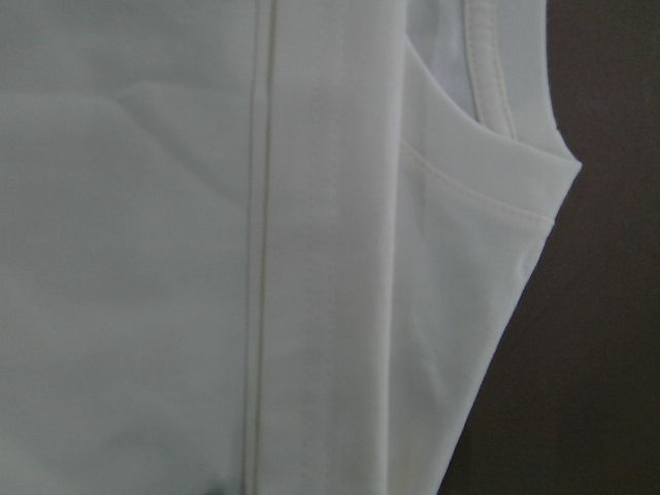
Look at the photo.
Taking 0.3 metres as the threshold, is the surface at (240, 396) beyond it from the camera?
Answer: no
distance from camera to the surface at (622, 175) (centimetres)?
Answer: 17 centimetres
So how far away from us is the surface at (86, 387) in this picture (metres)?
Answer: 0.13 metres
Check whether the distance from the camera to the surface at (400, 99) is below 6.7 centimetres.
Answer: no
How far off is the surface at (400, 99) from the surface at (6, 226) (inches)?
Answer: 5 inches
